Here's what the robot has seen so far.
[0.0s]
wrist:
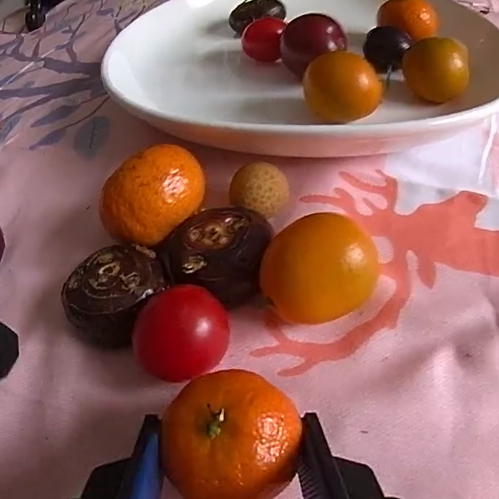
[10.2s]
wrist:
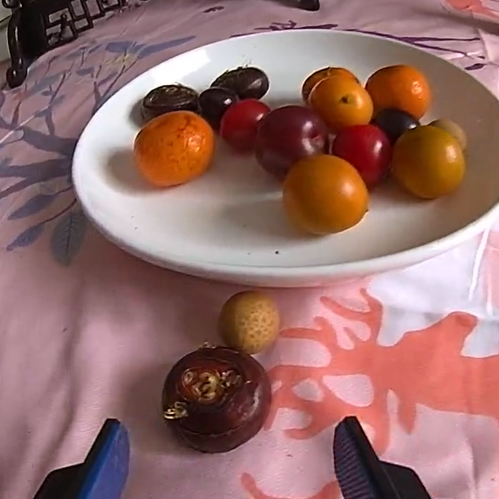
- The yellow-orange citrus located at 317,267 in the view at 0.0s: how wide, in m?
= 0.04
